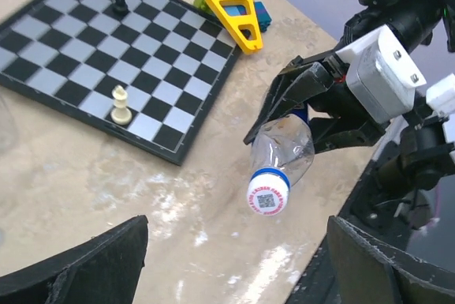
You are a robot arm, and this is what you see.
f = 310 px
[INFO] L/R of the bottle near [282, 155] w.r.t. gripper: right
[INFO] claw tip to the chessboard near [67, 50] distance (inches): 17.6
[INFO] the cap lateral side vs the fingertips: right
